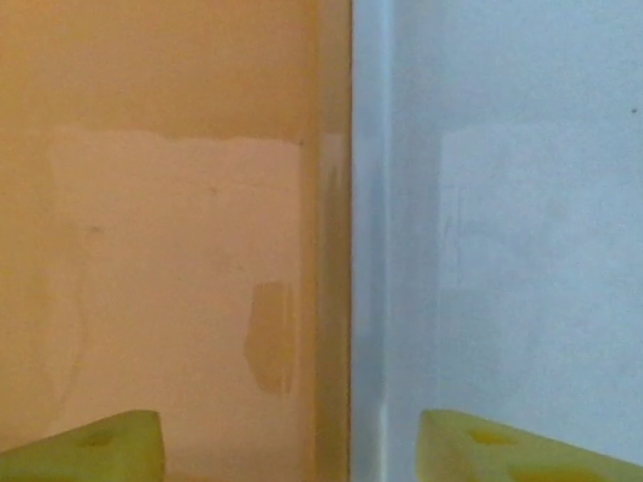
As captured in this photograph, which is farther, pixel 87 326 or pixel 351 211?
pixel 87 326

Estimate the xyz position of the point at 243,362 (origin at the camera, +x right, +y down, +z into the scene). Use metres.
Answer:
(-0.023, 0.035, 0.160)

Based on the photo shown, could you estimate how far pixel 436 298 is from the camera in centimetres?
15.2

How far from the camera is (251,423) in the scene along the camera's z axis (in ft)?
0.53

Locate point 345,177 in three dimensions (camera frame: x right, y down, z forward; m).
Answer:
(0.004, -0.010, 0.092)

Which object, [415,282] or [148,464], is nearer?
[148,464]

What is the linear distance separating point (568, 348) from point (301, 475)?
0.265 ft

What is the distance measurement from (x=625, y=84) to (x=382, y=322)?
0.286ft

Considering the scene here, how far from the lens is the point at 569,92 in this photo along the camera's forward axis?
0.481 ft

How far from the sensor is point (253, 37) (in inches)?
6.13

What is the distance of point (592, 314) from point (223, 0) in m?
0.13

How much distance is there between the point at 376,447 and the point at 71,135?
130mm

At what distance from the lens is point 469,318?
152 mm

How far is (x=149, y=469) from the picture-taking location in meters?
0.08

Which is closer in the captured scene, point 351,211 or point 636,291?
point 351,211

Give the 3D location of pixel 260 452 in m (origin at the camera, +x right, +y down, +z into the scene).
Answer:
(-0.018, 0.062, 0.161)

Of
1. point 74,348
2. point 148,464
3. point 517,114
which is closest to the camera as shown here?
point 148,464

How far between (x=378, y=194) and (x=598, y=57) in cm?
9.0

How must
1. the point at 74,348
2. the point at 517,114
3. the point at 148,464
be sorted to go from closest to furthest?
the point at 148,464, the point at 517,114, the point at 74,348

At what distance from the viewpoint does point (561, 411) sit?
0.15m

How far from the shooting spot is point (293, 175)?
0.15 m

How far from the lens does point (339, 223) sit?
9.3 cm

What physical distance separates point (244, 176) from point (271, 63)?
0.03 m
